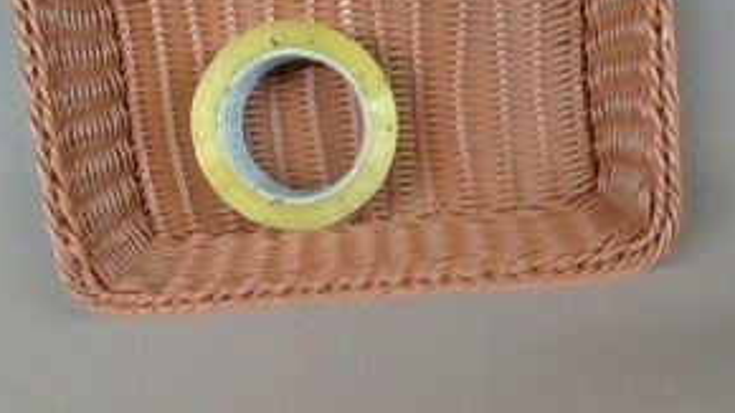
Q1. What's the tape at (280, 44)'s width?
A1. approx. 11.2 cm

